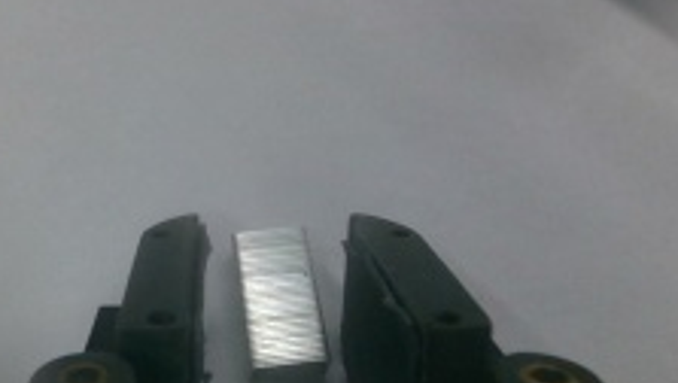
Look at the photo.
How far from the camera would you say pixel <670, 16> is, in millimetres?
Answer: roughly 165 mm
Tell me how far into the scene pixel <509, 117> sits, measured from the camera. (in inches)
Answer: roughly 5.6 in
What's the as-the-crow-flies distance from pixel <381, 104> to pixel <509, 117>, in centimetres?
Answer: roughly 2.6 cm
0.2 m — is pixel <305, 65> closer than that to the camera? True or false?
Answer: true
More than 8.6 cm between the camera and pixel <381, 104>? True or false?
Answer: true
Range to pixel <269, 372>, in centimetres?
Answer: roughly 10.1 cm
